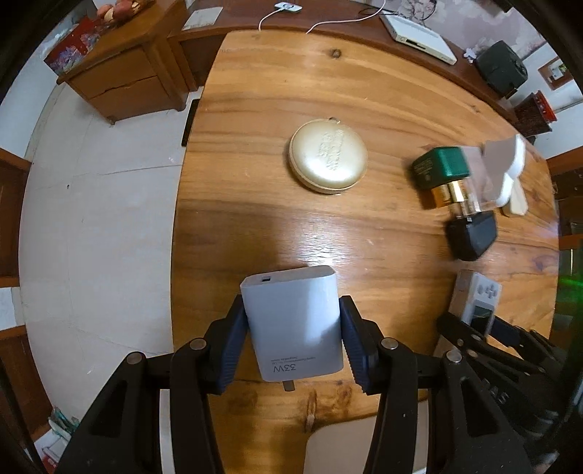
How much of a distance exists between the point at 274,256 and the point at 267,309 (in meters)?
0.047

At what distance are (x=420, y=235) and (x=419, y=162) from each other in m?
0.056

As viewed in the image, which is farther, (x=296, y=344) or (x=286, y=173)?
(x=286, y=173)

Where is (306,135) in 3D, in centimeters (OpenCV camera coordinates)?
(0.9, -6.7, 12.8)

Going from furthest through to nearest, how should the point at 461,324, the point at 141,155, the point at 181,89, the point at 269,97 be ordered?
the point at 141,155 > the point at 181,89 > the point at 269,97 > the point at 461,324

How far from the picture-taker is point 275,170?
0.141m

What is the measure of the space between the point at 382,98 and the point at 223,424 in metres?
0.300

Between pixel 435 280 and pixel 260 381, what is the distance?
152 millimetres

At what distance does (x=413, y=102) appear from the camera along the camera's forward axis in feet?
0.525

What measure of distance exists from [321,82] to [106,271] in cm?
100.0

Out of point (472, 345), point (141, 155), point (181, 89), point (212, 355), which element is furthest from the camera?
point (141, 155)

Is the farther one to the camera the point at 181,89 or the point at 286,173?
the point at 181,89

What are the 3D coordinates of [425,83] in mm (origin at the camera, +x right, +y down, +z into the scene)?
(147, -176, 165)

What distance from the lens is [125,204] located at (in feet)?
2.375

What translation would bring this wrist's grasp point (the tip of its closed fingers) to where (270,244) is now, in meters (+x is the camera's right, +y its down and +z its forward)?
(-0.013, -0.035, 0.008)

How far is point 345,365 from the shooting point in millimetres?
138

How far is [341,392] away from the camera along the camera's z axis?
137mm

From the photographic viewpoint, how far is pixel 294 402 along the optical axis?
0.133m

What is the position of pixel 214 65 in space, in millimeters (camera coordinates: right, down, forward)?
(-68, -156, 141)

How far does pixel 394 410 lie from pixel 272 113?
177mm

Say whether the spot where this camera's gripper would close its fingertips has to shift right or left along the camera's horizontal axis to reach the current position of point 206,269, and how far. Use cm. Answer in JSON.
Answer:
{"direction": "left", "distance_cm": 5.4}

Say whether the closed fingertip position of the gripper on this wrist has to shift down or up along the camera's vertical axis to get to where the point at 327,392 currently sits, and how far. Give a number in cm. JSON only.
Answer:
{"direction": "down", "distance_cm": 7.3}

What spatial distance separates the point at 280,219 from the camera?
5.50 inches

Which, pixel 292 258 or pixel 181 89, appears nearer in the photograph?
pixel 292 258

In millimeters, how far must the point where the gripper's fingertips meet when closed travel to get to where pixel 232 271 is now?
41

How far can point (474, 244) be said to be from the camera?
0.132 meters

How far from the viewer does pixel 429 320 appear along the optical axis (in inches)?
5.83
